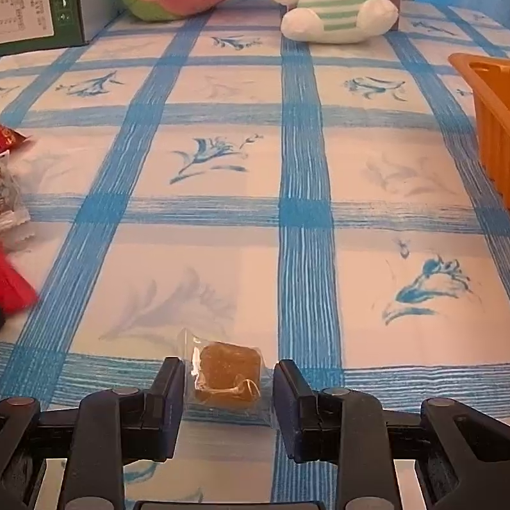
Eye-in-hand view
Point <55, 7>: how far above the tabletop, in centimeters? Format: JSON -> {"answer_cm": 5.0}
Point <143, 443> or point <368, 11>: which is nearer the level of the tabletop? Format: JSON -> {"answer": "point <368, 11>"}
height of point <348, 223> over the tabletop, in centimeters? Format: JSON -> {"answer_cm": 0.0}
